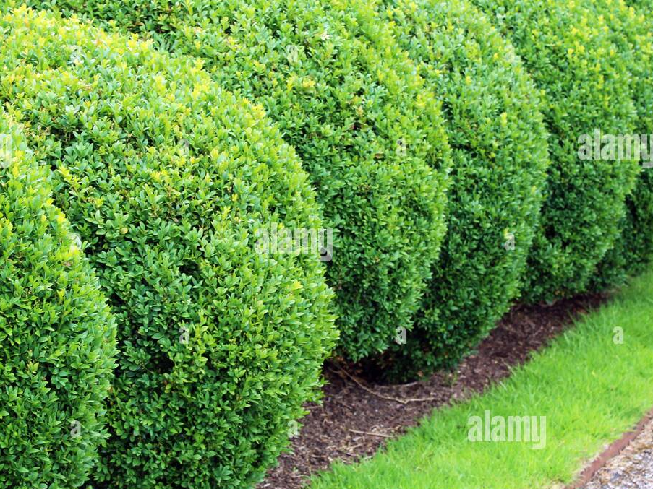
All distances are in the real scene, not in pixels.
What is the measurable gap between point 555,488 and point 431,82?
7.42 feet

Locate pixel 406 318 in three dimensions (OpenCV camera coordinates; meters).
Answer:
(0.41, 0.39, 5.17)

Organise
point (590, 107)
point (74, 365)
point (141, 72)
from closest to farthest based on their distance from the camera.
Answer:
point (74, 365) → point (141, 72) → point (590, 107)

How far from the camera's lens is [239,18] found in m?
4.97

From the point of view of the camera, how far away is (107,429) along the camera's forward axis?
3.81 m

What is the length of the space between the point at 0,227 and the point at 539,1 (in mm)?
4577

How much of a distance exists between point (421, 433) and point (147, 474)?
6.75ft

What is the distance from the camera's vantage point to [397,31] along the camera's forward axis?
5.63 metres

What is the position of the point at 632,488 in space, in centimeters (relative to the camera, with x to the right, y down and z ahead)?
(161, 129, 524)

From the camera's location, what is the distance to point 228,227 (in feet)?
12.7

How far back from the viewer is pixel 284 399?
4.11 meters

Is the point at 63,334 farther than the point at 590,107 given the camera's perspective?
No

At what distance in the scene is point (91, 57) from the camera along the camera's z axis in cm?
421

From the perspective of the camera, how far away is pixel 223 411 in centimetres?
388

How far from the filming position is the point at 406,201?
16.4 ft

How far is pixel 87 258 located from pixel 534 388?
3.36 meters

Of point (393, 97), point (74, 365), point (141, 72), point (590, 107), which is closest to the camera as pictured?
point (74, 365)

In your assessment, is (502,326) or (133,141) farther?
(502,326)

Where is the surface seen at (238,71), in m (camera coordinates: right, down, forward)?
(-0.42, -0.83, 4.77)

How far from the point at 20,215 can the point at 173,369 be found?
82cm

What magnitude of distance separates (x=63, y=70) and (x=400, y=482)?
2.49 m

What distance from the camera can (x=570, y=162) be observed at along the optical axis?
632 cm

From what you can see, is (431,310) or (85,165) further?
(431,310)
